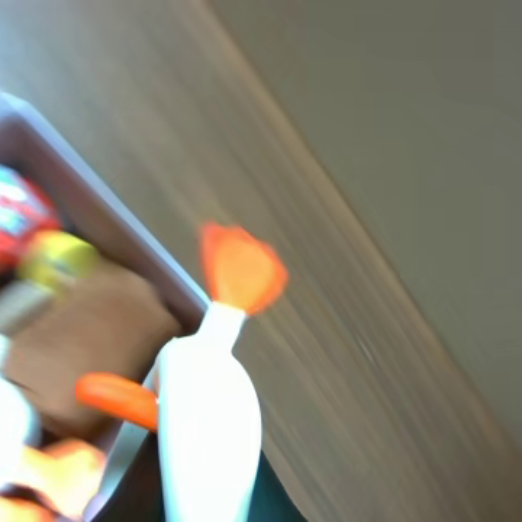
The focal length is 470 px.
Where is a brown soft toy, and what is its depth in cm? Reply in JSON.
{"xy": [103, 328], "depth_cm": 26.4}
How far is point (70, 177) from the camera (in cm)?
29.1
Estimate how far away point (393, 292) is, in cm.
50.3
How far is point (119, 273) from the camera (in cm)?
29.3
